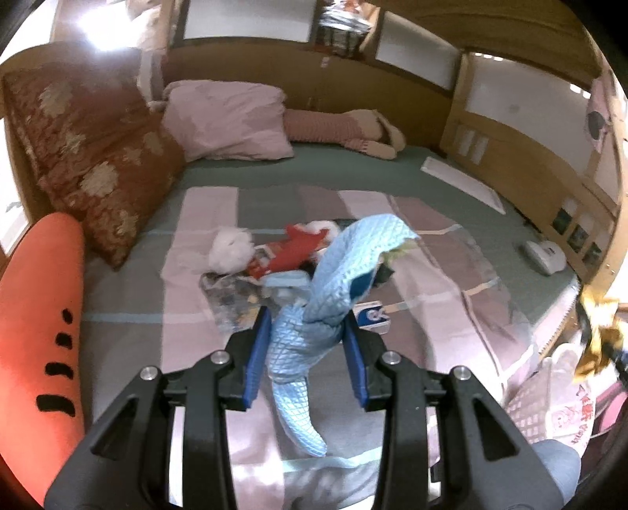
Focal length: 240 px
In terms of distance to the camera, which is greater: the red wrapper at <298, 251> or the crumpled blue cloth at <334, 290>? red wrapper
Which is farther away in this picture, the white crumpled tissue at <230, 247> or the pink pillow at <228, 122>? pink pillow
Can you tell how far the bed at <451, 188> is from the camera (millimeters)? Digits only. 921
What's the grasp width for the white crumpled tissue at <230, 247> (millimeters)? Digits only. 69
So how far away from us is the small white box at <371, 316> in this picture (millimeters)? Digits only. 329
